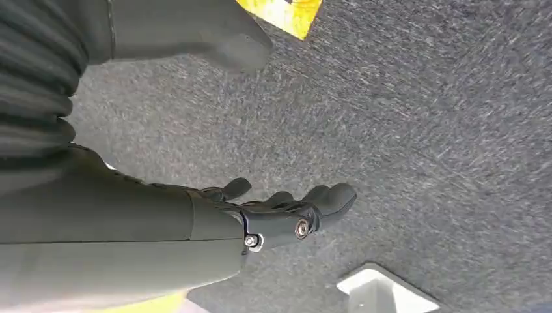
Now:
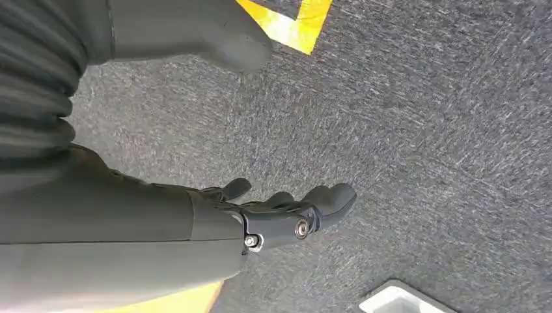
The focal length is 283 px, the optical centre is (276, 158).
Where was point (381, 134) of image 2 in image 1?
[368, 124]
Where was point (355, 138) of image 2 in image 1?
[343, 126]
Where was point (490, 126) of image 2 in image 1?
[471, 123]
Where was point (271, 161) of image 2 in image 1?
[259, 143]
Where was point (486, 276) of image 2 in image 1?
[456, 263]
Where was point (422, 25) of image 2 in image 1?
[415, 18]
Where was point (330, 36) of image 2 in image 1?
[324, 22]
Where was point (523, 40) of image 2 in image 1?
[509, 41]
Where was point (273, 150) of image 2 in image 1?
[262, 133]
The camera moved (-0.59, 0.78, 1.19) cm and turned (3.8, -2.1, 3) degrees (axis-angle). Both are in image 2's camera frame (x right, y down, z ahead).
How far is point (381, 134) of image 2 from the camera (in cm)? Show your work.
Same point in image 1: (368, 124)
Lens distortion: small
Corrected for the turn = (368, 124) rotated by (-3.8, 2.1, -3) degrees = (378, 138)
Disparity in y = 138 - 134 = 4 px, too small to triangulate
Depth by eye ~ 73.0 cm
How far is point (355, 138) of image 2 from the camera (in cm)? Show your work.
Same point in image 1: (343, 126)
Lens distortion: small
Corrected for the turn = (343, 126) rotated by (-3.8, 2.1, -3) degrees = (352, 141)
Disparity in x = 352 - 355 = -3 px, too small to triangulate
Depth by eye ~ 76.7 cm
